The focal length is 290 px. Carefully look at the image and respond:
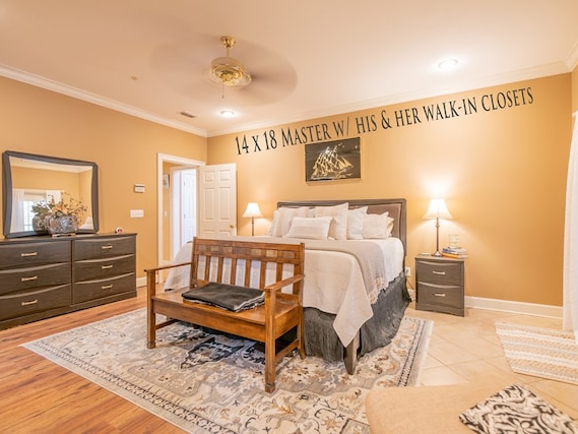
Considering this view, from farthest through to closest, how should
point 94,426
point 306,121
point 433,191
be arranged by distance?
point 306,121
point 433,191
point 94,426

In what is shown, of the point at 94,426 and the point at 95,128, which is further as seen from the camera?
the point at 95,128

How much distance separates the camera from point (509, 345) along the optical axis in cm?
245

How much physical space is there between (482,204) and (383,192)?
120 centimetres

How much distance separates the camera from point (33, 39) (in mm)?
2698

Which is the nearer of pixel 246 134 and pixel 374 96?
pixel 374 96

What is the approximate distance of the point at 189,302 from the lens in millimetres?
2252

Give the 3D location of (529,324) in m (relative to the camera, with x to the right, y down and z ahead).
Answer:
(2.49, 1.11, 2.89)

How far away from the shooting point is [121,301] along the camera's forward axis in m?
3.89

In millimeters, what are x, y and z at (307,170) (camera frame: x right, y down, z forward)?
(304, -758, 4622)

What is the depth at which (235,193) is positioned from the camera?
5.26m

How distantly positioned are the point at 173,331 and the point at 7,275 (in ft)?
5.80

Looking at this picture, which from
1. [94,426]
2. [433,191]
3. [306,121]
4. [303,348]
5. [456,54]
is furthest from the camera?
[306,121]

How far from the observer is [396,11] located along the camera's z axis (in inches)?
89.1

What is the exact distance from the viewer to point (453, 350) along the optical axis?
239 cm

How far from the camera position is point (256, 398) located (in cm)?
180

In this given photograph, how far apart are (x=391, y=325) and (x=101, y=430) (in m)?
2.33

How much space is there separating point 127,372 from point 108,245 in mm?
2160

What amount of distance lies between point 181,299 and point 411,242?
2.96 meters

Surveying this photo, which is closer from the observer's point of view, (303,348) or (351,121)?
(303,348)

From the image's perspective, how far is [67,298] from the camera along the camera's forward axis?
11.1ft

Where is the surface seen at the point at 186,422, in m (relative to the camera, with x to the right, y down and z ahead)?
(-0.57, 1.14, 1.61)

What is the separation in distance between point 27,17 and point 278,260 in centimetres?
287
